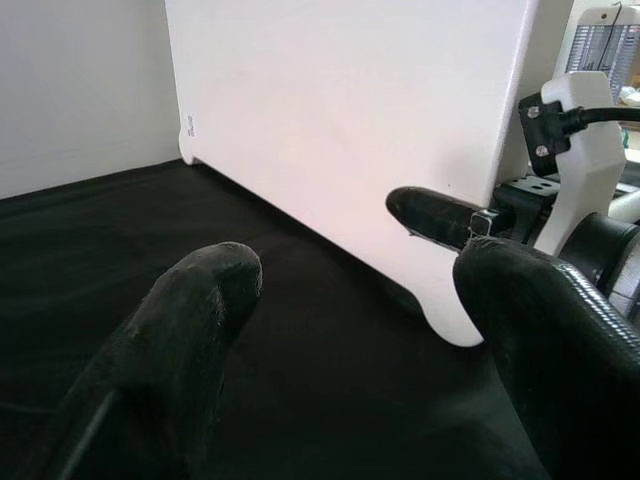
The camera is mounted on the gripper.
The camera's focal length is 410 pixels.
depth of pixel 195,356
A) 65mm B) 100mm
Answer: A) 65mm
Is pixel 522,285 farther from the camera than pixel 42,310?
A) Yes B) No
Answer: B) No
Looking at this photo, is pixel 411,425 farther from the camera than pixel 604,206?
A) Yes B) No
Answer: A) Yes
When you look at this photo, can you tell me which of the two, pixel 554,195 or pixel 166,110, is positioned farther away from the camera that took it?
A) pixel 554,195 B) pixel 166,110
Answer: B) pixel 166,110
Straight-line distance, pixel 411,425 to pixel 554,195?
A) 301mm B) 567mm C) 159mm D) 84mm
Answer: C) 159mm
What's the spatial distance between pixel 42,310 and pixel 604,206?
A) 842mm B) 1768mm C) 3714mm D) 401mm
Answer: D) 401mm
